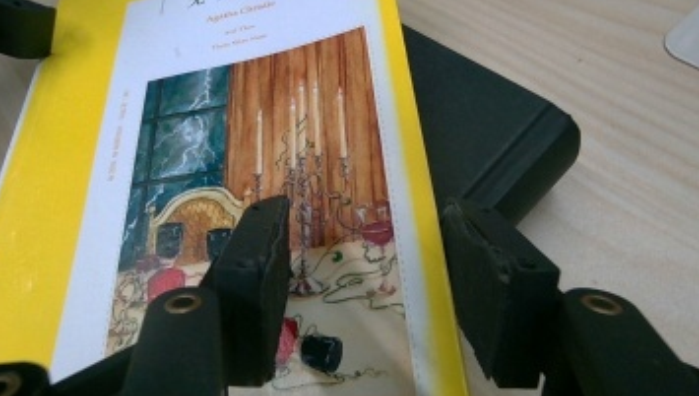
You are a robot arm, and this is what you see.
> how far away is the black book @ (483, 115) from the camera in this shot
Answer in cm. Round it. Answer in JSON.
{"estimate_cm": 14}
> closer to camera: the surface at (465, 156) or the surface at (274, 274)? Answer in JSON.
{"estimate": "surface at (274, 274)"}
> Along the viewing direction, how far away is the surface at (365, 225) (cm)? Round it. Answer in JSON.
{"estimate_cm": 10}
